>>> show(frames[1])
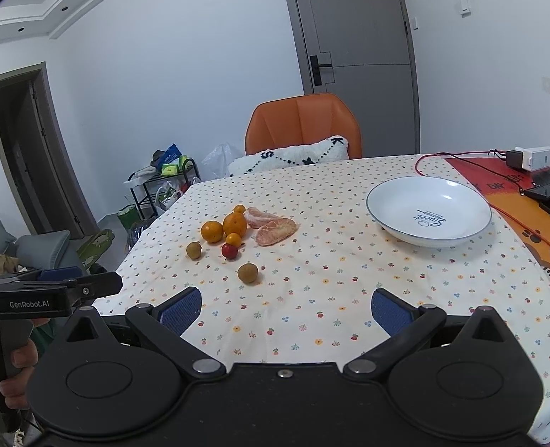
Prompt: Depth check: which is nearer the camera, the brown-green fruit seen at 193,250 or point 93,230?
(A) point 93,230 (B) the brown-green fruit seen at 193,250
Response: (B)

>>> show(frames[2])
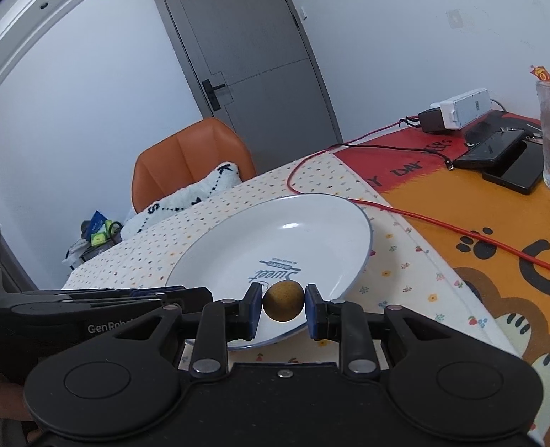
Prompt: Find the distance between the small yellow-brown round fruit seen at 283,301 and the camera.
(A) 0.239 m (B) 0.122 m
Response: (B)

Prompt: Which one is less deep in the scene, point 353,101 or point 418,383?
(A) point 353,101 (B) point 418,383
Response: (B)

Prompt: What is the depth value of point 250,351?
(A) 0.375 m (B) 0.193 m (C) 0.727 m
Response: (B)

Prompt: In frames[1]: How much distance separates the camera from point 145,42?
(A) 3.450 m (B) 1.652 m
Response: (B)

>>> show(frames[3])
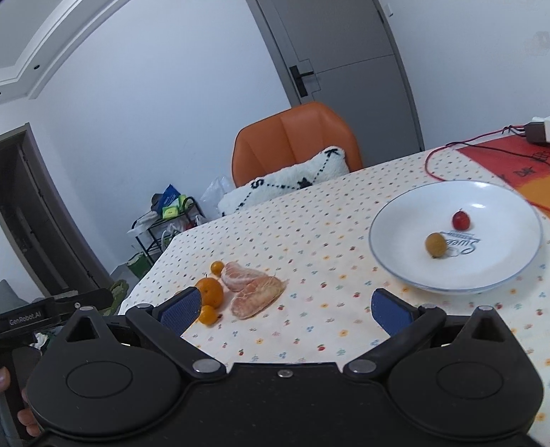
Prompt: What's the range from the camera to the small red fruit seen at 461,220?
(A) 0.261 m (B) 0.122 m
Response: (A)

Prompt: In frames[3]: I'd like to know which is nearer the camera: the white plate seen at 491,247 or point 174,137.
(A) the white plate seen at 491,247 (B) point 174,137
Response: (A)

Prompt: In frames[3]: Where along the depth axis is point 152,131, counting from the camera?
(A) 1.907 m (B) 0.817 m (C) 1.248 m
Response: (A)

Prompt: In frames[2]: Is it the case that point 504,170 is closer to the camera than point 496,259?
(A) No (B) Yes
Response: (A)

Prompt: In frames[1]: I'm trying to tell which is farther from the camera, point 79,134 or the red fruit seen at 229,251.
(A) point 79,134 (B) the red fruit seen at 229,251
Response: (A)

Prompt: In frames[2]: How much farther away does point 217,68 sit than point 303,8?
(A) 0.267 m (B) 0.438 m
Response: (A)

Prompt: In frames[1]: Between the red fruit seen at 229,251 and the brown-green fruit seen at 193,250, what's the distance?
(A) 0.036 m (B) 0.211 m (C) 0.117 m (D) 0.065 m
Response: (D)

